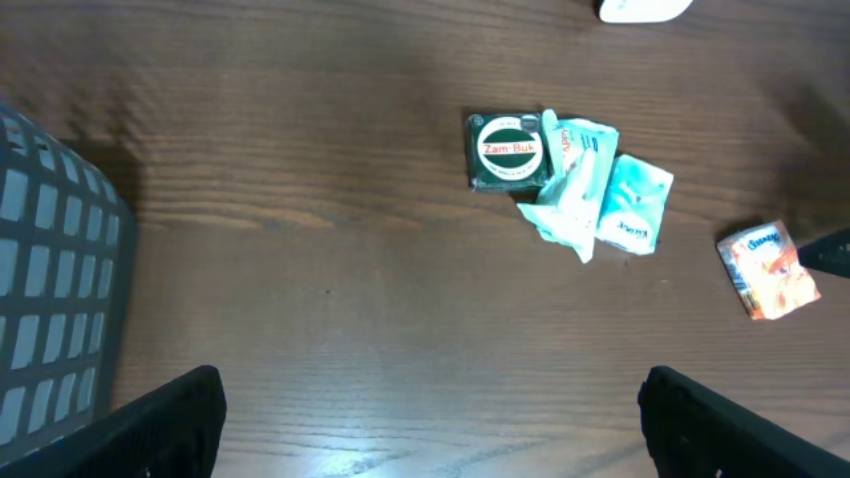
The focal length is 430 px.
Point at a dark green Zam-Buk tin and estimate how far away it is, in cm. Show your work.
Position in the image: (509, 159)
Edges: (507, 115), (509, 191)
Size in the image = √((509 - 507)² + (191 - 115)²) = 76 px
Actual size ≈ 6.5 cm
Depth = focal length · actual size / size in the image = 430 · 6.5 / 76 = 36.8 cm
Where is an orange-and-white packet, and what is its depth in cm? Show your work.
Position in the image: (774, 284)
Edges: (747, 229), (788, 312)
Size in the image = √((788 - 747)² + (312 - 229)²) = 93 px
Actual size ≈ 7.9 cm
Depth = focal length · actual size / size in the image = 430 · 7.9 / 93 = 36.5 cm
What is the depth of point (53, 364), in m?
0.246
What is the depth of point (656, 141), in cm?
40.5
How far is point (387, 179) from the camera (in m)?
0.374
